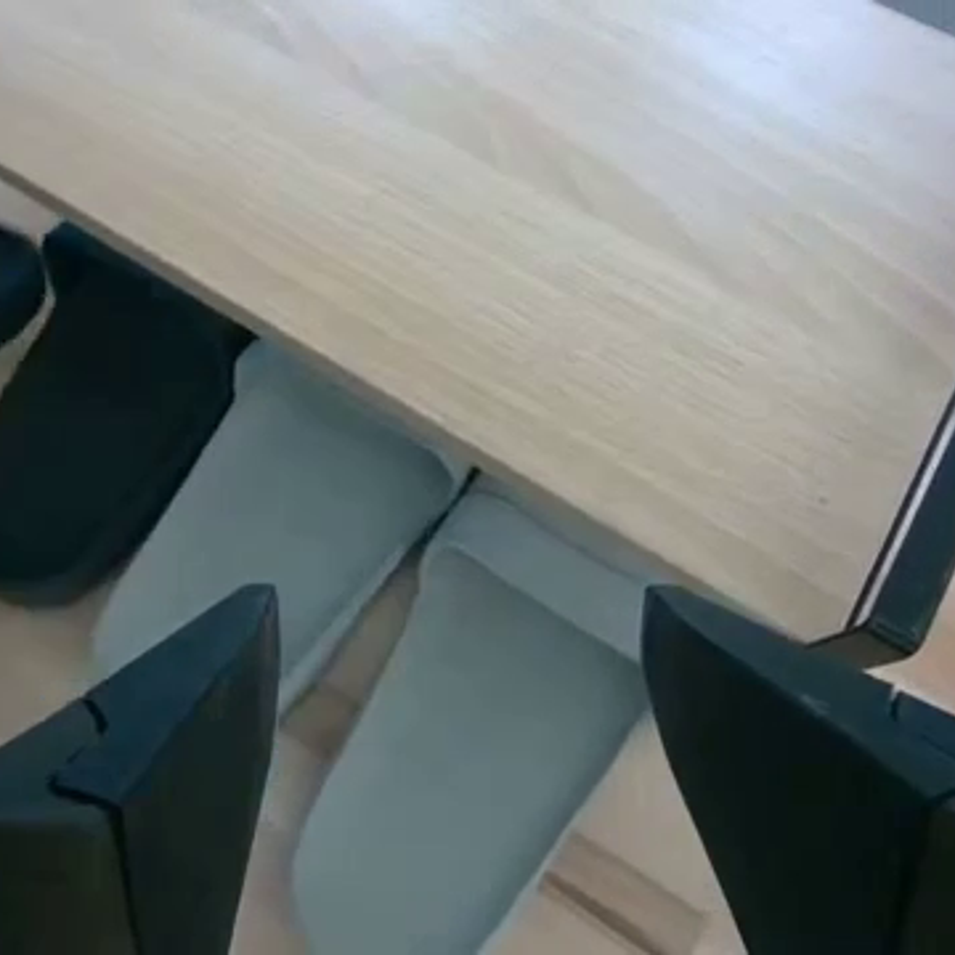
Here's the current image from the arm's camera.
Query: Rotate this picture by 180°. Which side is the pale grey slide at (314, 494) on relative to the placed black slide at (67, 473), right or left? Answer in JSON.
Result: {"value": "left"}
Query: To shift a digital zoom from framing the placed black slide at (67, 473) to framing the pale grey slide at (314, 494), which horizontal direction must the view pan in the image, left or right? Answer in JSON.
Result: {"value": "right"}
